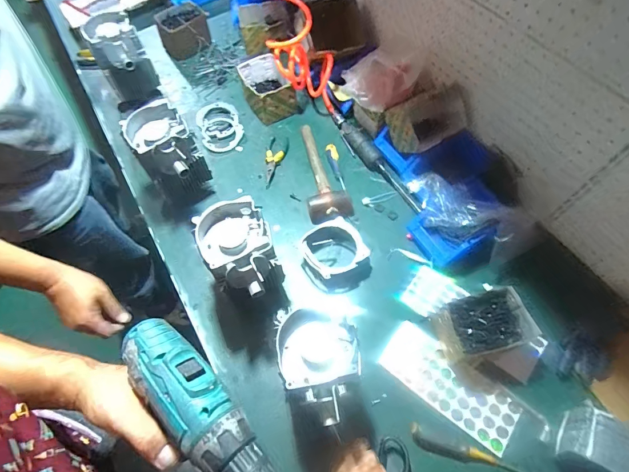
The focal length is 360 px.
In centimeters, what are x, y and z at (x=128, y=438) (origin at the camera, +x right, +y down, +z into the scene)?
(-14.9, 16.2, 28.1)

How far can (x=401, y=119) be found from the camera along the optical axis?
815 millimetres

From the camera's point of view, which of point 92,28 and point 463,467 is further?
point 92,28

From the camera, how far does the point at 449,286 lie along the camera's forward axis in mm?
752

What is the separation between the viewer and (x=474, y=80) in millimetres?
793

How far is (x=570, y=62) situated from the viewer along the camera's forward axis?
61.5 centimetres

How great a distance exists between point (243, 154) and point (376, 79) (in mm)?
381

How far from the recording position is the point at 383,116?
2.870ft

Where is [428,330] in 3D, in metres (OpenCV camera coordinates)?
(0.227, 0.188, 0.723)

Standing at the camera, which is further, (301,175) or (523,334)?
(301,175)

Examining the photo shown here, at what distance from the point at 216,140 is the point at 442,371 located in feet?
2.541

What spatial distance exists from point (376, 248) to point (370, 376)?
0.274 meters

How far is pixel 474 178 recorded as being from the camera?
30.40 inches

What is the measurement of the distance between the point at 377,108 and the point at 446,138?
0.177 m

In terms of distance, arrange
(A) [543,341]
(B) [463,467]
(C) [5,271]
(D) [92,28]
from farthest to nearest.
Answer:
(D) [92,28], (A) [543,341], (B) [463,467], (C) [5,271]

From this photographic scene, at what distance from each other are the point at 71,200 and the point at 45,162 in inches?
4.23

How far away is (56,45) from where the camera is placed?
5.895 ft

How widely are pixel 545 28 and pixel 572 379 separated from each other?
61.2cm

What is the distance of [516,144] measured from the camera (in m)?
0.780

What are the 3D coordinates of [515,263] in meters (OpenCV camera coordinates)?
(0.407, 0.055, 0.738)

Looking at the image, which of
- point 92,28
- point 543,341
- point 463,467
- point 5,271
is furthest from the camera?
point 92,28

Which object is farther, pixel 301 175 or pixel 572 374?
pixel 301 175

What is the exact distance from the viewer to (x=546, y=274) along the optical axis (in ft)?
2.386
